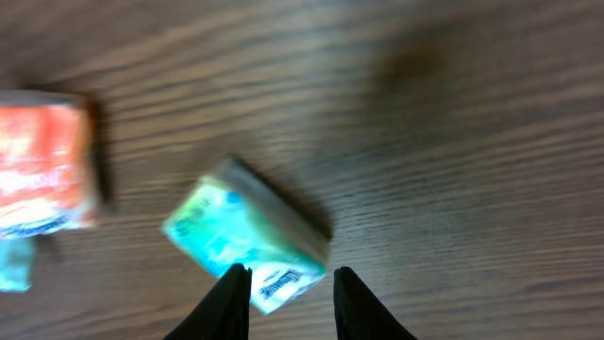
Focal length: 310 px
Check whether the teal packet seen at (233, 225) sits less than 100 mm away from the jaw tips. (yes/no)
yes
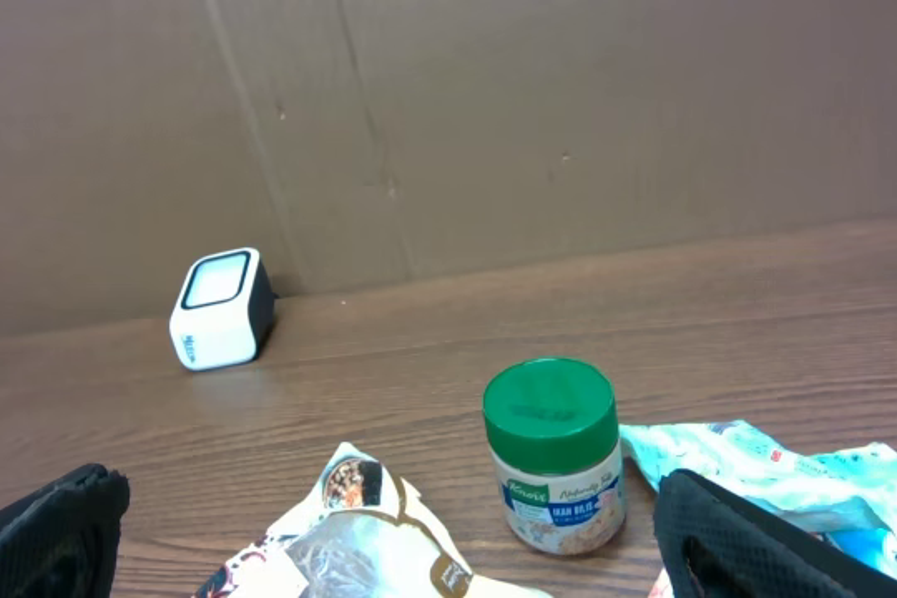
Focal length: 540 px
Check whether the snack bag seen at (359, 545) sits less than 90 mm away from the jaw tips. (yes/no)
no
